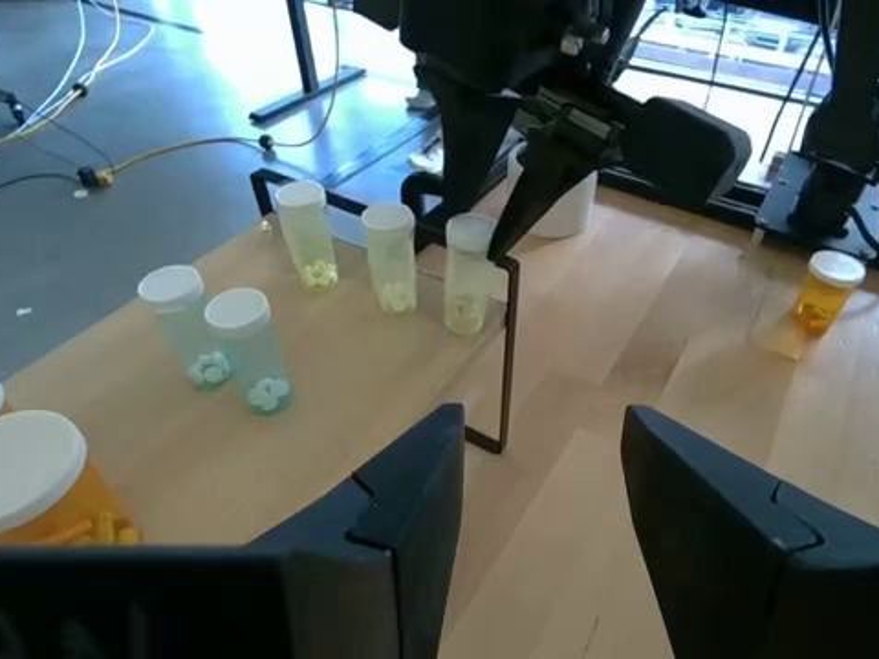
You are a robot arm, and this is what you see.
The three-part move needed to put the fingertips on the white cap seen at [2, 473] is 171 millimetres left, 53 millimetres down and 69 millimetres forward.
